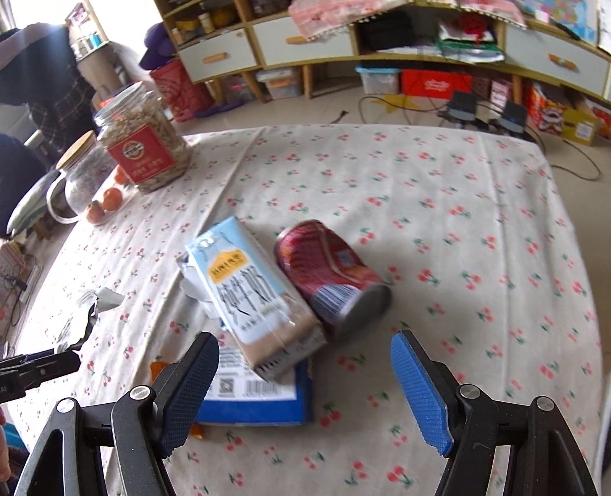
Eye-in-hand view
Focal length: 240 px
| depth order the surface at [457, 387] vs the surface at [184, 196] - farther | surface at [184, 196] |
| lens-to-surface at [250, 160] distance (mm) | 367 |
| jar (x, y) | [143, 141] |
